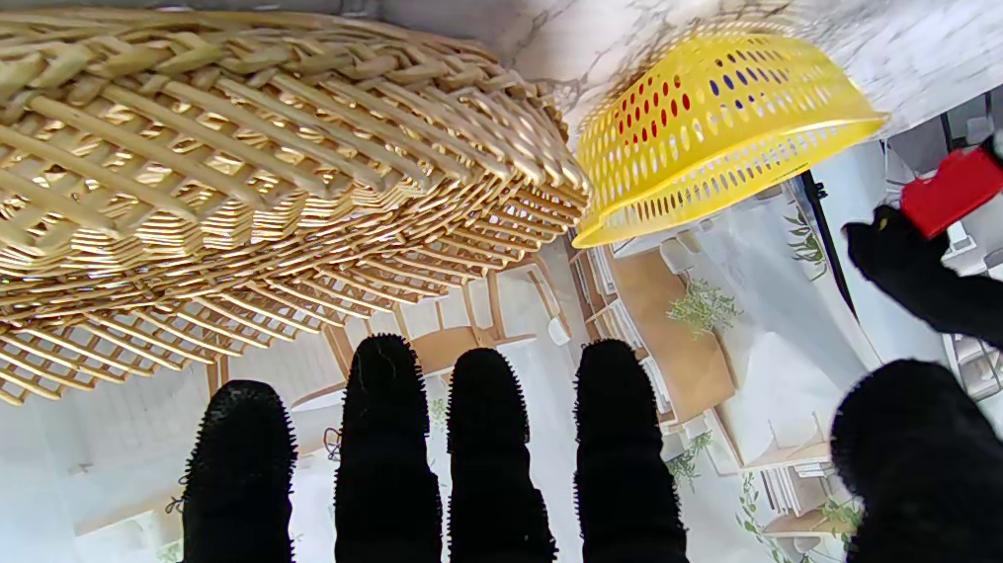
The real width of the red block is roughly 24 mm.
